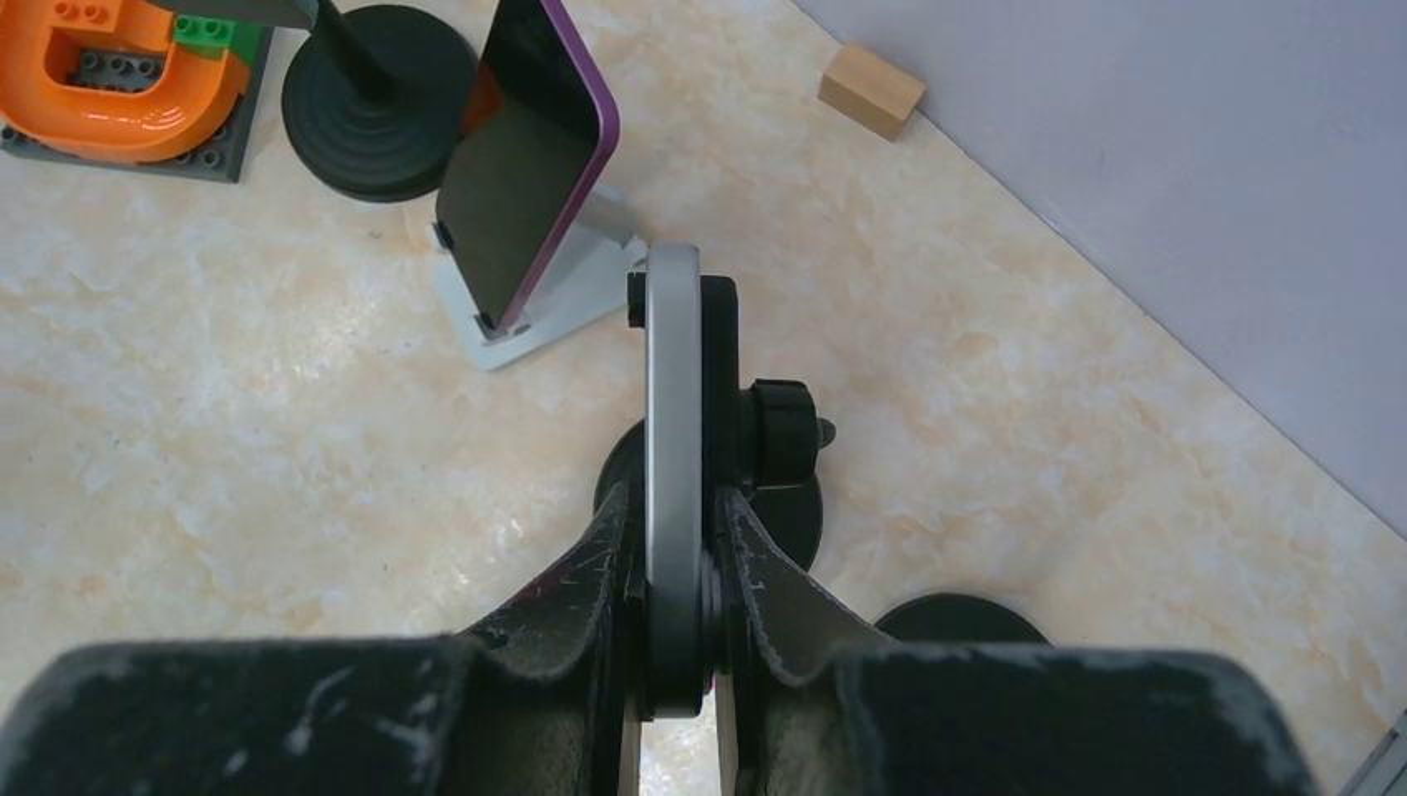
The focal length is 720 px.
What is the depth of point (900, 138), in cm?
40.1
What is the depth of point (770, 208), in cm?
39.5
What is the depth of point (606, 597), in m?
0.088
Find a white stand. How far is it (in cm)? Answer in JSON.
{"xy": [578, 294], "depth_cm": 38.0}
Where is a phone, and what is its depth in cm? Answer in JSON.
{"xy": [540, 131], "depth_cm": 25.0}
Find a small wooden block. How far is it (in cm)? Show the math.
Location: (871, 92)
Edges: (830, 67), (910, 114)
Size in the image = sqrt((910 - 830)^2 + (114 - 67)^2) = 93 px
True size ≈ 5.0 cm
Distance = focal length * true size / size in the image = 720 * 5.0 / 93 = 38.7 cm
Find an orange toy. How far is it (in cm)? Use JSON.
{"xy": [105, 125], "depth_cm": 37.7}
